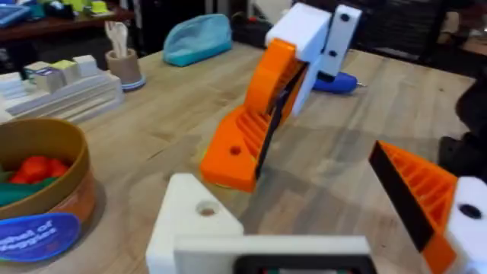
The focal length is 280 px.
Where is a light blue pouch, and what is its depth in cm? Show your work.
Position in the image: (196, 38)
Edges: (189, 20), (202, 59)
Size in pixels = sqrt((202 - 189)^2 + (59 - 20)^2) = 41 px
Real size: about 9.9 cm
Distance from the camera = focal length * real size / size in pixels = 280 * 9.9 / 41 = 67.6 cm
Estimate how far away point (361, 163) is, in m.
0.445
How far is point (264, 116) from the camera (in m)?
0.216
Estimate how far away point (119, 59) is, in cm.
54.6
